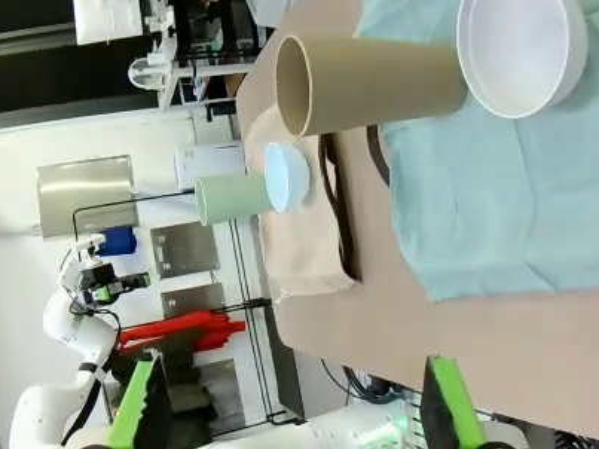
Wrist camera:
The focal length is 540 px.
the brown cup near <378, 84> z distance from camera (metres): 0.4
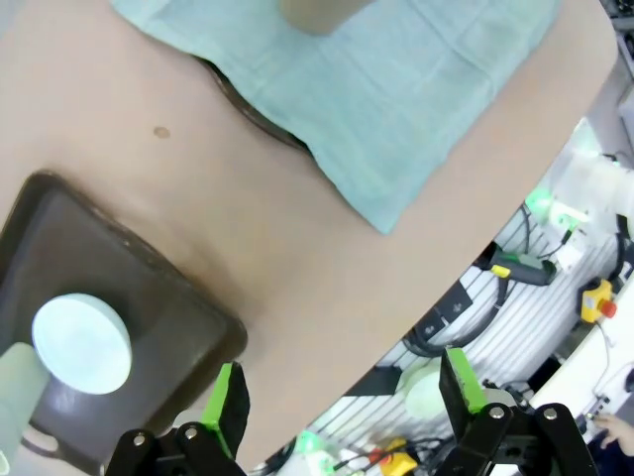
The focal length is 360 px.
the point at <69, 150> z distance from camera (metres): 0.3
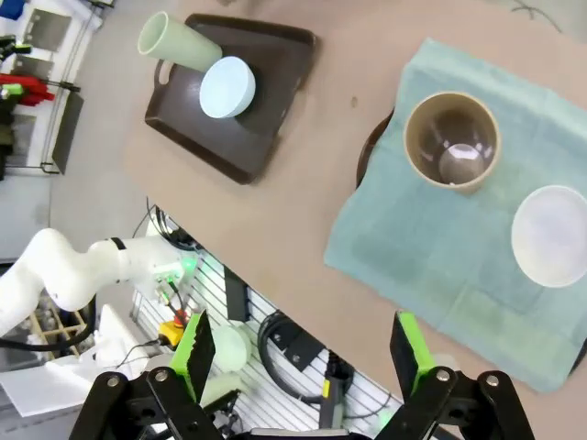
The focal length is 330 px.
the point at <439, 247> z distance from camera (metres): 0.4
